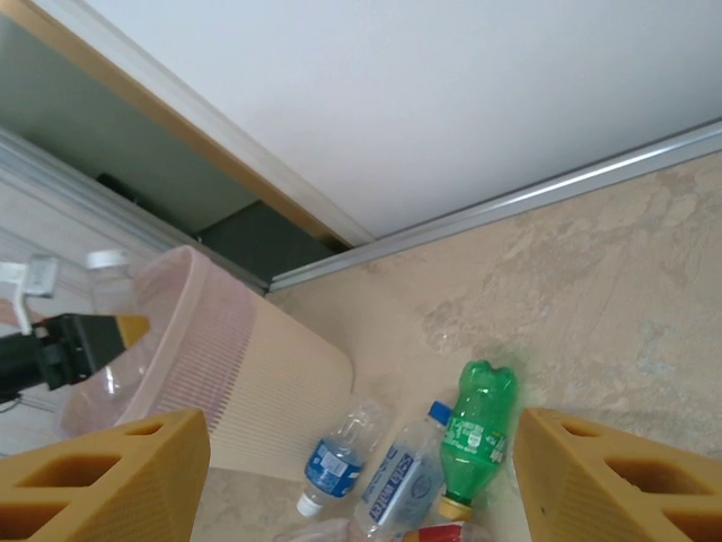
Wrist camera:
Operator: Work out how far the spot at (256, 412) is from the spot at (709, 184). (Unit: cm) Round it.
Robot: 56 cm
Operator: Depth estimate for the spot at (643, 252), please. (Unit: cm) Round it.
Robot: 47 cm
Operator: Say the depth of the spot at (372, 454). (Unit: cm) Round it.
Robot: 58 cm
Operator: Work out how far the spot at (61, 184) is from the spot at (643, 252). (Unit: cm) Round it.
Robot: 90 cm
